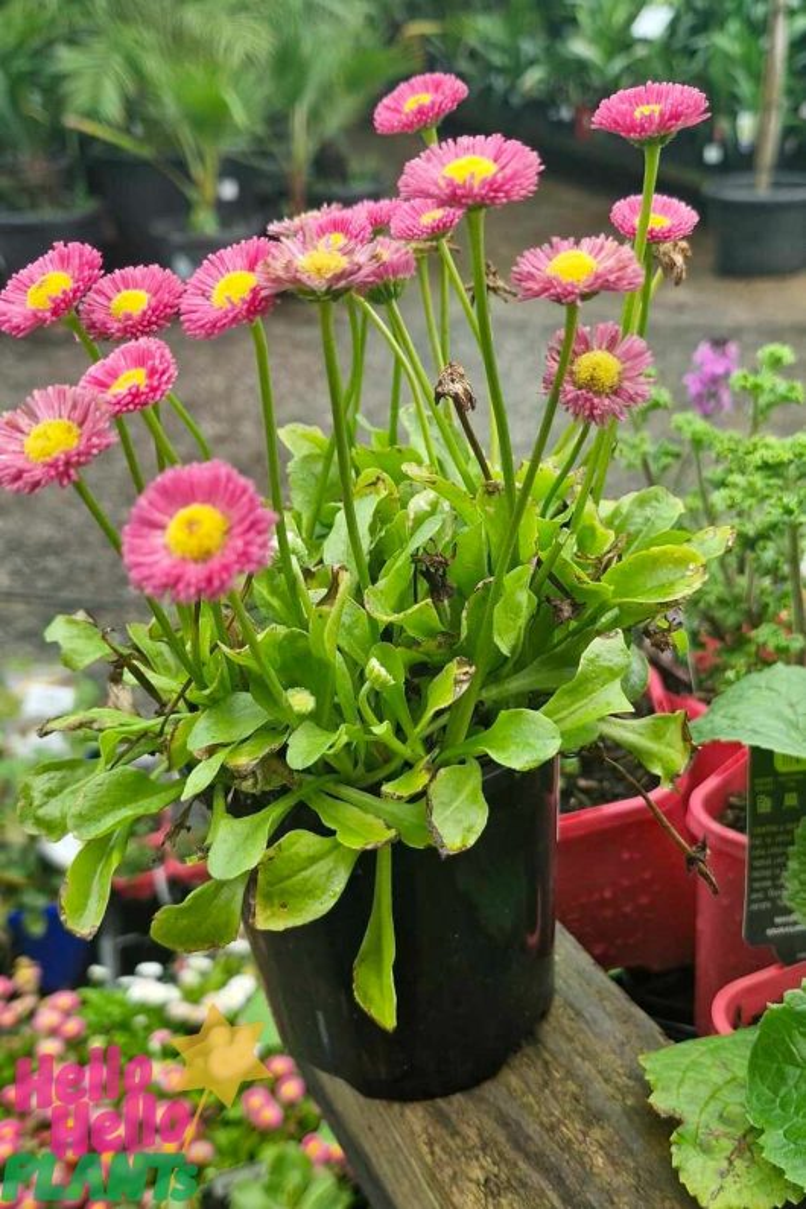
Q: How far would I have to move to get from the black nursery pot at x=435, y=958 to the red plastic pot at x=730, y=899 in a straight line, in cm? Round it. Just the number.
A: 16
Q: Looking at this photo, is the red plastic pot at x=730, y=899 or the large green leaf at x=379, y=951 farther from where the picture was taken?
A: red plastic pot
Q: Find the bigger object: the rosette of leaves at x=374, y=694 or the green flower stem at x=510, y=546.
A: rosette of leaves
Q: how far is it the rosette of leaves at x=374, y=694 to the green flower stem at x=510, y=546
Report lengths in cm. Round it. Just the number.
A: 10
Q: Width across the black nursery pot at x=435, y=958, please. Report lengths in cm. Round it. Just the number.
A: 14
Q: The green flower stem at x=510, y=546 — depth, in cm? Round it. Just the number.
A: 72
